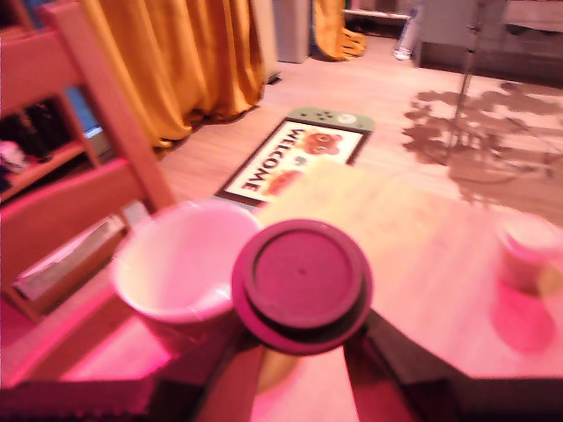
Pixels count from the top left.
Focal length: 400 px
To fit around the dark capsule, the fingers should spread 4 centimeters.
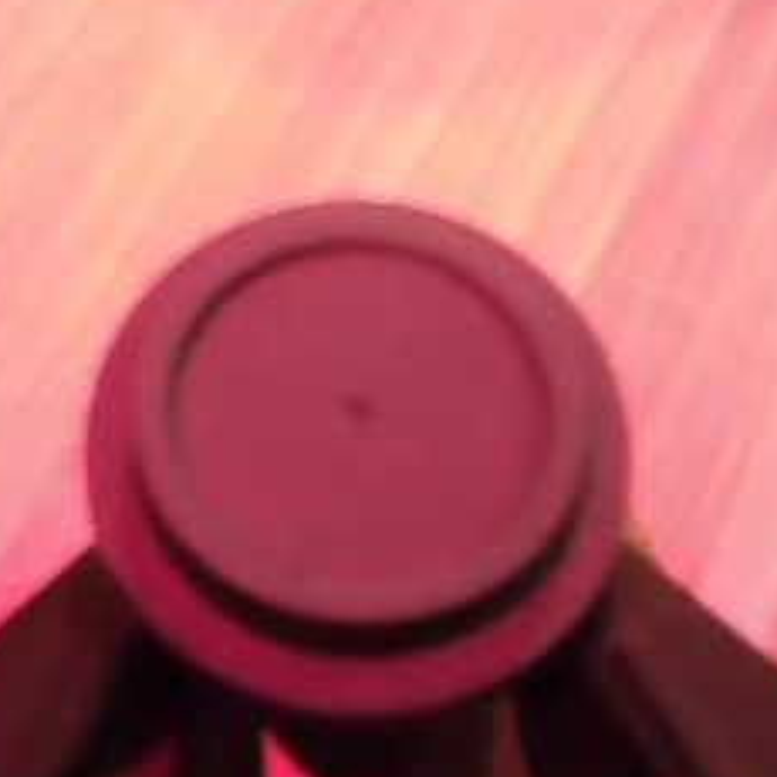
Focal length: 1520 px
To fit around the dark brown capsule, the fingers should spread 4 centimeters.
